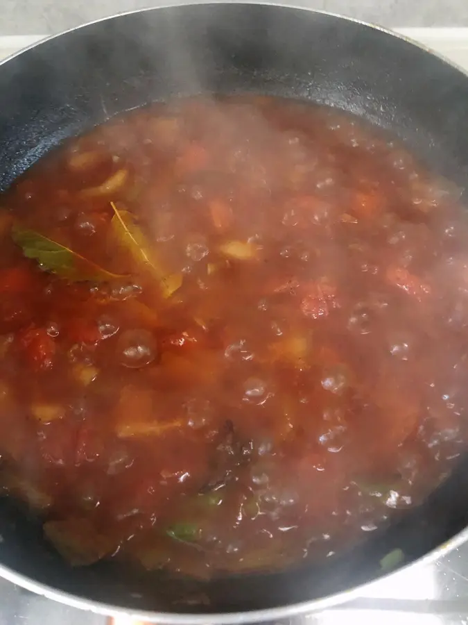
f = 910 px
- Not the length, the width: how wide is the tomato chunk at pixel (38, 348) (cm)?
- about 1.7 centimetres
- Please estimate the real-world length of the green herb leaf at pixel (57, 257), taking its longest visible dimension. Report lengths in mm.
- about 65 millimetres
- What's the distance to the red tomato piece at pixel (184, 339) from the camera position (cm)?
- about 47.3 centimetres
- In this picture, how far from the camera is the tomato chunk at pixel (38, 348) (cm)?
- about 47.1 centimetres
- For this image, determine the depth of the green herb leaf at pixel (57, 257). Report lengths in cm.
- about 50.5 centimetres
